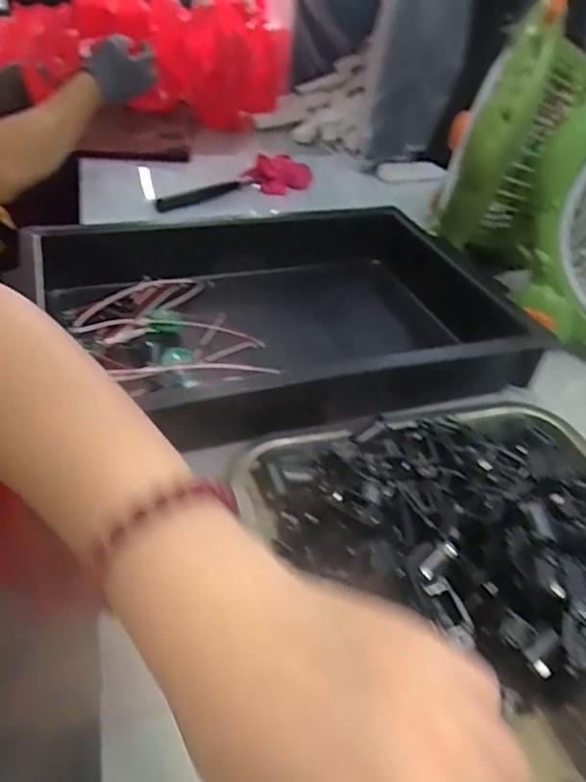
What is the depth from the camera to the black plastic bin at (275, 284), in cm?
50.7
